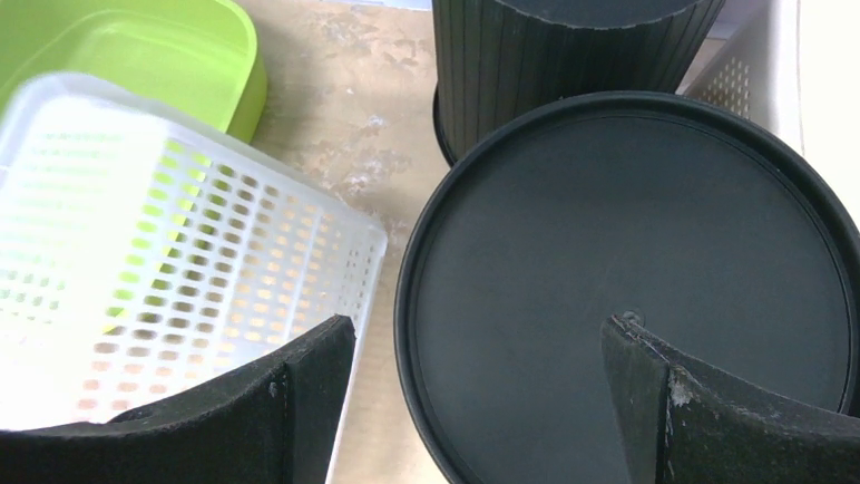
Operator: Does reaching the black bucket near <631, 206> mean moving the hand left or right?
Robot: right
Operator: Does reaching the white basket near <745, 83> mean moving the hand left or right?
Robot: right
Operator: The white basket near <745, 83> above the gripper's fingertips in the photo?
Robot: yes
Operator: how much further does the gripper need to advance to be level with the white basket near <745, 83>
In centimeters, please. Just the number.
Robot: 25.3
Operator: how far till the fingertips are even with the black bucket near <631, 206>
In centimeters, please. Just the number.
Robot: 10.3
